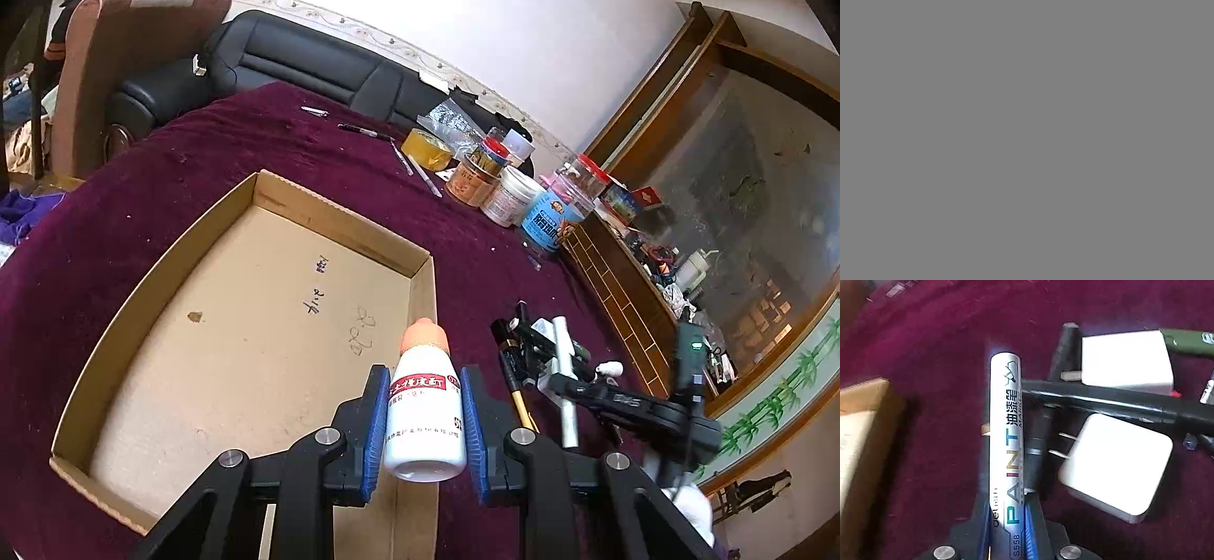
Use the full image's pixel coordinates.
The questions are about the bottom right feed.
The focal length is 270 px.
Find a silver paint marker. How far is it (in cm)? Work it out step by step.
Pixel: (1005, 459)
Edges: (989, 504), (1024, 505)
Apparent span = √((1024 - 989)² + (505 - 504)²) = 35 px
True span ≈ 1.5 cm
Distance from the camera = focal length · true span / apparent span = 270 · 1.5 / 35 = 11.6 cm
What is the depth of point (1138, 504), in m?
0.111
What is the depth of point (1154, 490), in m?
0.111
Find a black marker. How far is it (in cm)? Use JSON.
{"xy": [1128, 404], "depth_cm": 13.2}
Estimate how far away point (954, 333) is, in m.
0.304
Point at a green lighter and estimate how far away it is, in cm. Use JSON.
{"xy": [1212, 346], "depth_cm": 14.3}
